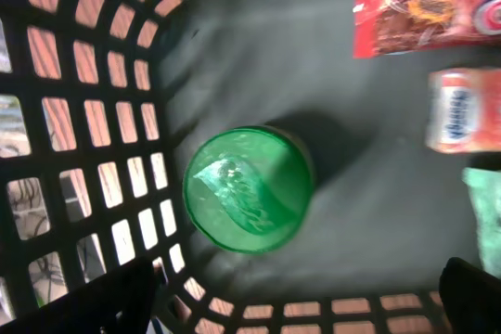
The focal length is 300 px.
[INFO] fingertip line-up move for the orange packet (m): right by 0.129 and up by 0.024
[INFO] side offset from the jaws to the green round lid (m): left by 0.022
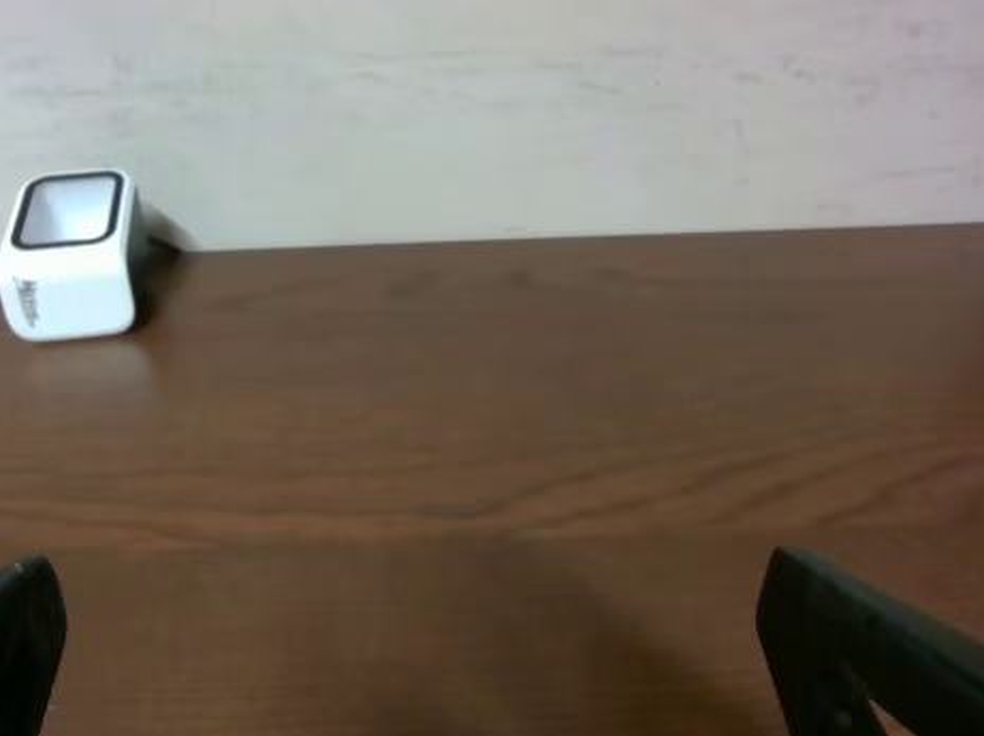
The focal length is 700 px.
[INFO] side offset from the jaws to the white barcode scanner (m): left by 0.225
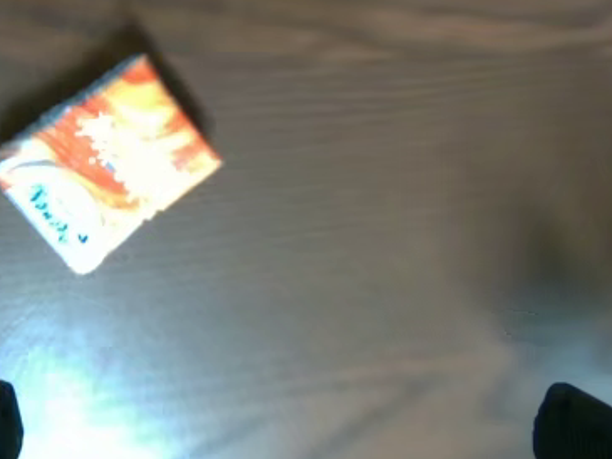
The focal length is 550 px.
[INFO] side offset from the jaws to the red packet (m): left by 0.061
